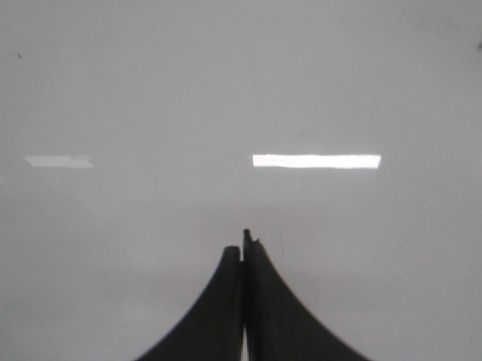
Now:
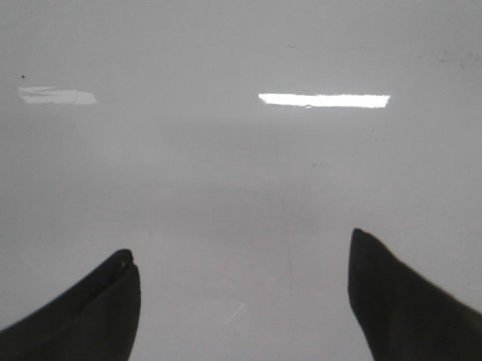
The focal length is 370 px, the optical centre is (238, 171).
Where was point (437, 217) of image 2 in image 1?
[428, 182]
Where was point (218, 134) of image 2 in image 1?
[208, 109]
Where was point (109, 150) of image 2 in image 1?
[100, 129]
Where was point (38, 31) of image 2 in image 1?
[40, 21]
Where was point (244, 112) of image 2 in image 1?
[233, 87]
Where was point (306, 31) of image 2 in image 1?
[290, 11]
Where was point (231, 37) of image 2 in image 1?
[220, 18]
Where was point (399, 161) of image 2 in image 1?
[385, 127]
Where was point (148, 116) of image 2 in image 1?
[140, 95]
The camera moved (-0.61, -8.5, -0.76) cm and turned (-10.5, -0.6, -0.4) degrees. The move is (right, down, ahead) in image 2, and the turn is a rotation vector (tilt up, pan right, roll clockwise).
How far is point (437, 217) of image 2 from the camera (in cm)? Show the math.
Match in image 1: (428, 182)
Lens distortion: small
Corrected for the turn = (428, 182) rotated by (10.5, 0.6, 0.4) degrees = (435, 115)
Shift in y = 115 − 217 = -102 px
Pixels from centre = 115 − 171 = -56 px
Depth = (focal length × move down − pixels from centre × move ahead) ÷ shift = (370 × (-8.5) − (-56) × (-0.76)) ÷ (-102) = (-3145 − 42.56) ÷ (-102) = -3187.56 ÷ (-102) = 31.3 cm
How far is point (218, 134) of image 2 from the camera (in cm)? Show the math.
Match in image 1: (208, 109)
Lens distortion: small
Corrected for the turn = (208, 109) rotated by (10.5, 0.6, 0.4) degrees = (211, 36)
Shift in y = 36 − 134 = -98 px
Pixels from centre = 36 − 171 = -135 px
Depth = (focal length × move down − pixels from centre × move ahead) ÷ shift = (370 × (-8.5) − (-135) × (-0.76)) ÷ (-98) = (-3145 − 102.6) ÷ (-98) = -3247.6 ÷ (-98) = 33.1 cm
